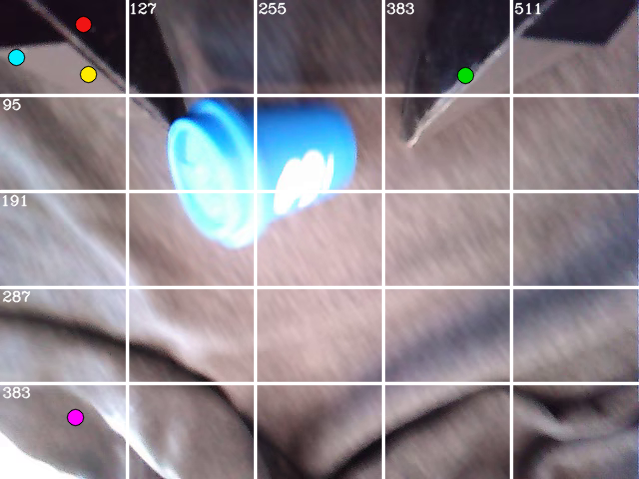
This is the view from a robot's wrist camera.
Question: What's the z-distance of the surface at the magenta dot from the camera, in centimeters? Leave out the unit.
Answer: 23.6

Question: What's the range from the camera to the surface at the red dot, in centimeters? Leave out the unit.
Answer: 7.9

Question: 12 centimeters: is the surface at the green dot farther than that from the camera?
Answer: no

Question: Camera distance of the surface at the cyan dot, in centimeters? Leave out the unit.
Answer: 7.9

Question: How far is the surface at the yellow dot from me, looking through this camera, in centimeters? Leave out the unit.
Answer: 8.6

